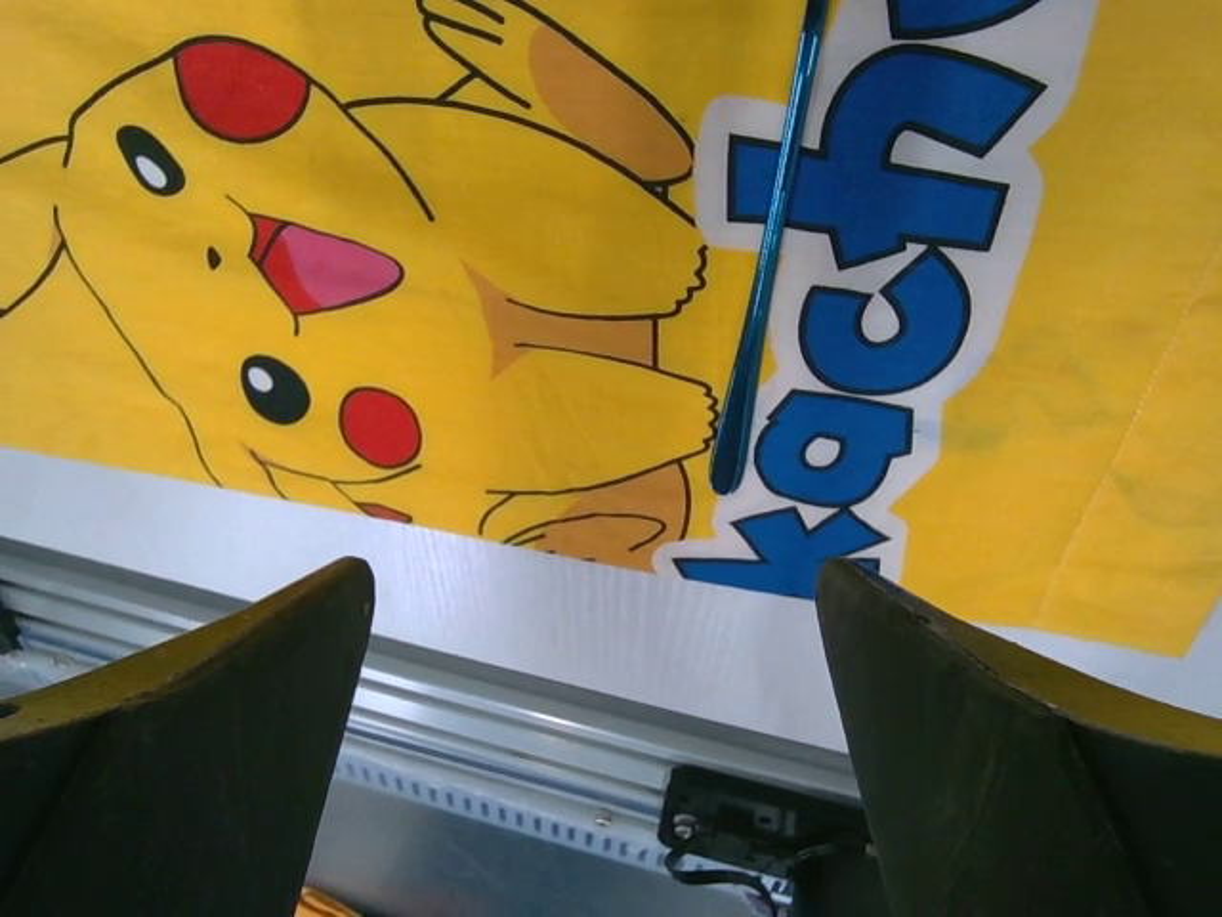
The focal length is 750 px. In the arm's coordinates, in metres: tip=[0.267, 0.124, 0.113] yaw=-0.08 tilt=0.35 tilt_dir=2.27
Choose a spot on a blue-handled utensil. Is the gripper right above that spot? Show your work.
Blue-handled utensil: at (764, 249)
Spot straight below the gripper: (673, 353)
Gap right in the image: about 0.022 m
Gap up in the image: about 0.035 m
Image right, in the arm's axes = (cos(yaw), sin(yaw)) = (cos(-0.08), sin(-0.08)) = (0.997, -0.080)
Image up, in the arm's axes = (-sin(yaw), cos(yaw)) = (0.080, 0.997)
Move = gap right * image right + gap up * image up = 0.022 * (0.997, -0.080) + 0.035 * (0.080, 0.997) = (0.025, 0.033) m
Target = tip + move = (0.267, 0.124) + (0.025, 0.033) = (0.292, 0.157) m
Distance to move = sqrt(0.025^2 + 0.033^2) = 0.041 m
Lined up (within 0.02 m)? 0.041 >= 0.02, so no
